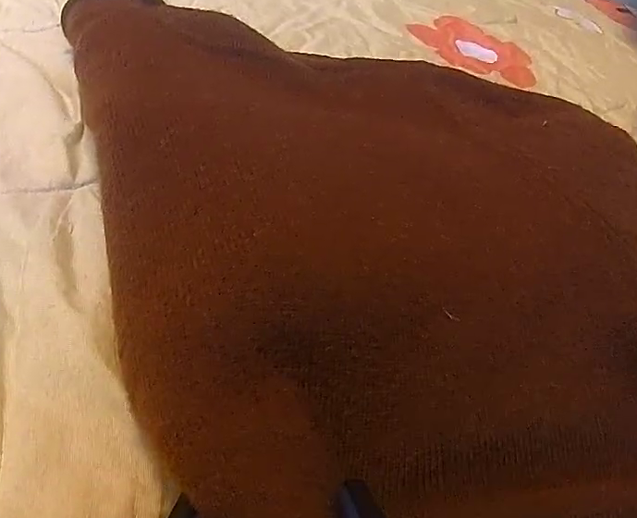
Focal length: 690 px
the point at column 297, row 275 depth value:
18.6 centimetres.
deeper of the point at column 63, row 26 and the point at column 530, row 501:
The point at column 63, row 26.
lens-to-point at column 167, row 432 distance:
14.9 centimetres.
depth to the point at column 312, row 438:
15.1 centimetres.
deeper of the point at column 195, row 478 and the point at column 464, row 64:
The point at column 464, row 64.
